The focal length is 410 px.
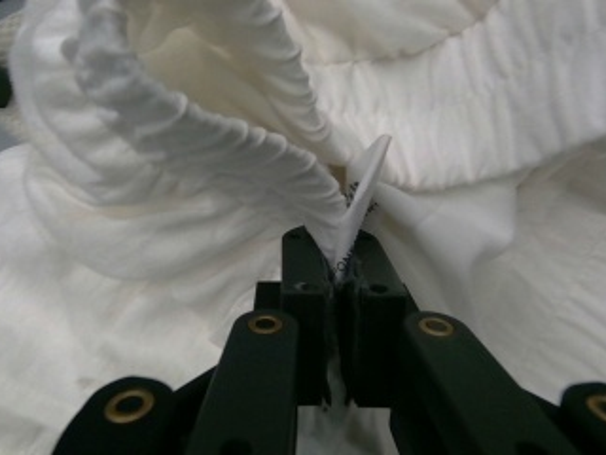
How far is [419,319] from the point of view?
0.237 feet

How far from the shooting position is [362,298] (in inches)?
2.96

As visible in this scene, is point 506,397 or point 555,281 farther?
point 555,281

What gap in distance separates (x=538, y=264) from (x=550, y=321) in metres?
0.023

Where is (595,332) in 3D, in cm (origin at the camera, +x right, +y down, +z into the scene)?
(10.7, 3.9, 15.5)

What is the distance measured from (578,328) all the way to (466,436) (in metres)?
0.136

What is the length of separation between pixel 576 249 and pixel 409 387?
0.460ft

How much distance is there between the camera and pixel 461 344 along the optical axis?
66 millimetres

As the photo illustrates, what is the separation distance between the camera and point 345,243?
9.7 cm

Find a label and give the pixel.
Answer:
(362, 201)

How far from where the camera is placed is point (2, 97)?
194 millimetres

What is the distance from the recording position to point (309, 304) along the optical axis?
7.6 cm

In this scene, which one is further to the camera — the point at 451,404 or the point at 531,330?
the point at 531,330

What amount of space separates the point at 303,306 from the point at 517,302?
0.120m

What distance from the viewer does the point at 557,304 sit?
16.2cm

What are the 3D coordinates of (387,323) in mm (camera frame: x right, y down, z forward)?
(15, 17, 76)

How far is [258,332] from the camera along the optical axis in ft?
0.220
